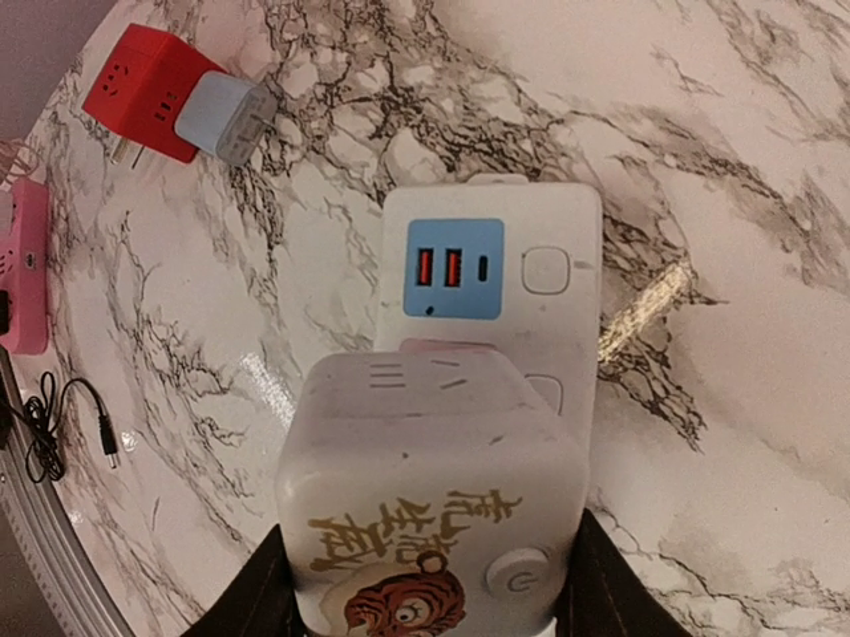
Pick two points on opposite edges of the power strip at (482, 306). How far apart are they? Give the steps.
Actual size ≈ 7.5 cm
Opposite edges: (380, 300), (598, 313)
Size in pixels = sqrt((598 - 380)^2 + (313 - 300)^2) = 218 px
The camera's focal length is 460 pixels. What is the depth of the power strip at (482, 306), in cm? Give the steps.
Distance from the camera = focal length * actual size / size in pixels = 460 * 7.5 / 218 = 15.8 cm
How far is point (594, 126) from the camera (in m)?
0.169
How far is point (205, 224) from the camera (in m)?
0.231
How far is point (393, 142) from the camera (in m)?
0.198
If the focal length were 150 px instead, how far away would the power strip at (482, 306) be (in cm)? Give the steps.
Distance from the camera = focal length * actual size / size in pixels = 150 * 7.5 / 218 = 5.2 cm
